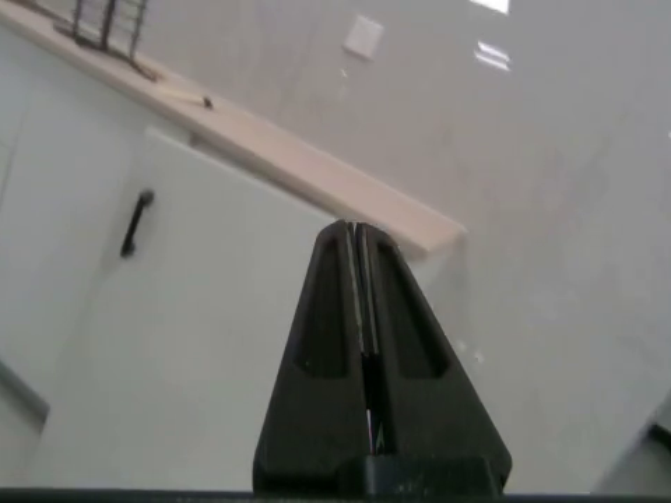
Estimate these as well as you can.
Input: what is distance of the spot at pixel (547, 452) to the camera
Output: about 117.7 cm
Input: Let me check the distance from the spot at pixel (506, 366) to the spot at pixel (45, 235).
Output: about 110.9 cm
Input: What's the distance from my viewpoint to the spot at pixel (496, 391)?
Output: about 120.3 cm
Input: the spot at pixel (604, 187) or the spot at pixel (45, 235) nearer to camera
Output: the spot at pixel (45, 235)
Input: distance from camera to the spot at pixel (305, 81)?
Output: about 129.8 cm
